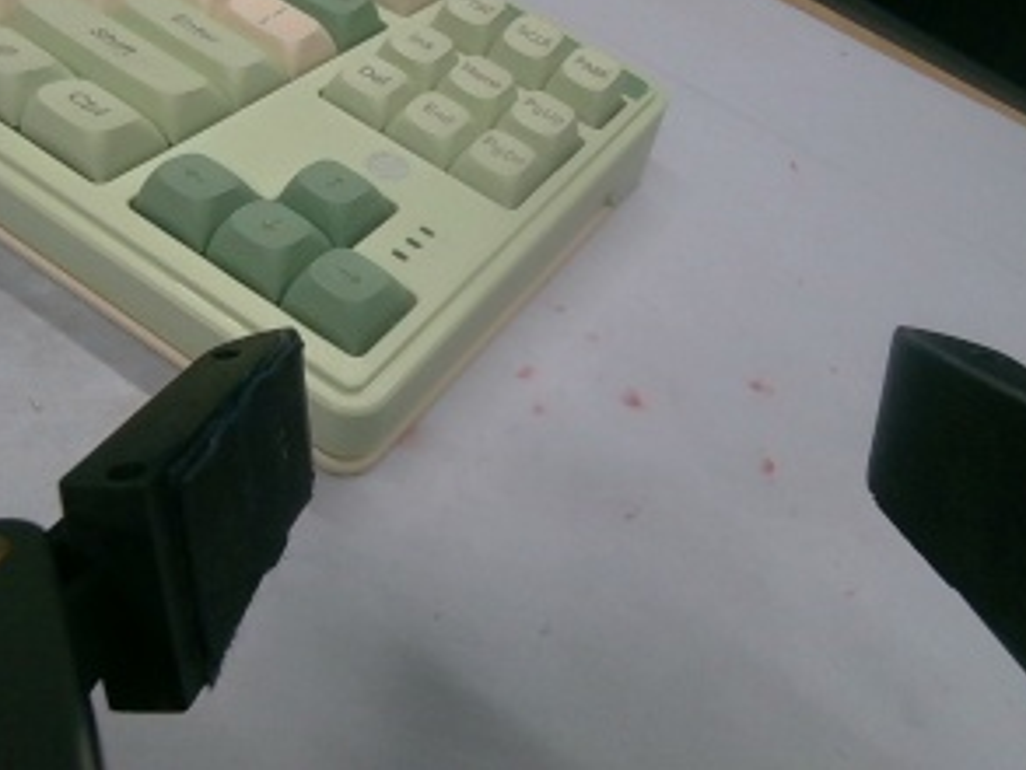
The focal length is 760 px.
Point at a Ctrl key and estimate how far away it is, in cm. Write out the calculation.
Position in the image: (82, 124)
Endpoints: (70, 162), (114, 99)
Size in the image = √((114 - 70)² + (162 - 99)²) = 77 px
Real size ≈ 1.6 cm
Distance = focal length · real size / size in the image = 760 · 1.6 / 77 = 15.8 cm
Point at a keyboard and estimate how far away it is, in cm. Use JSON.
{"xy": [260, 124], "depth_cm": 17.3}
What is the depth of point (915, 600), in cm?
17.2
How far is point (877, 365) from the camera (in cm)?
22.4
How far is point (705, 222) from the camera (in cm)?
24.7
